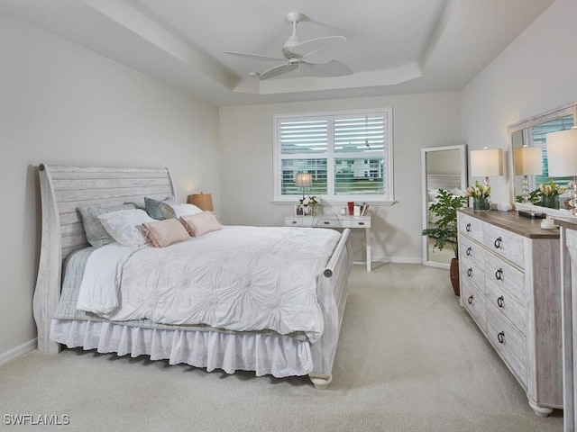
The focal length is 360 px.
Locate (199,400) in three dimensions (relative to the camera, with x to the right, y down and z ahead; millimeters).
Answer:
(-516, 1070, 2062)

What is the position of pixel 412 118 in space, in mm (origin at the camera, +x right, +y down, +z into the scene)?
(1855, -1464, 5316)

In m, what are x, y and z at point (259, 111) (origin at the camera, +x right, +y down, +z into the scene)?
(-0.48, -1.72, 5.83)

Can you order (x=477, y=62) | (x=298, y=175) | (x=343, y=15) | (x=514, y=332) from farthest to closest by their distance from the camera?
(x=298, y=175), (x=477, y=62), (x=343, y=15), (x=514, y=332)

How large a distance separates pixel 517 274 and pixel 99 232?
2.99 metres

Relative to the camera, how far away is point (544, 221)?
78.2 inches

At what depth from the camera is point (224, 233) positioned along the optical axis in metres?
3.51

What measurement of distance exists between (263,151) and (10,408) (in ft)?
15.0

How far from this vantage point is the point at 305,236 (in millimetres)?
3283

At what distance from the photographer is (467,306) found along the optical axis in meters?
3.19

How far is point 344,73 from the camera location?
345 centimetres

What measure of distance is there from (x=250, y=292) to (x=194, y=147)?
3.49 meters

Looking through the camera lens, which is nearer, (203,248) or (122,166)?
(203,248)

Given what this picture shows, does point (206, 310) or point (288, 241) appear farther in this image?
point (288, 241)

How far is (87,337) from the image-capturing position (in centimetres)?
258

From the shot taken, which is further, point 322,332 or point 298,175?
point 298,175

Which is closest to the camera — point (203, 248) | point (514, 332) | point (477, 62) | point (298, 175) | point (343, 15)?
point (514, 332)

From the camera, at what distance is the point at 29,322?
108 inches

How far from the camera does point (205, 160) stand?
18.0 ft

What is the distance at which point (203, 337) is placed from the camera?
2352 mm

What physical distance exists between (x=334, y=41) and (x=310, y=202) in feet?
9.73

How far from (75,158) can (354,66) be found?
11.1 ft

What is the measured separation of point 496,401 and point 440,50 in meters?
3.13
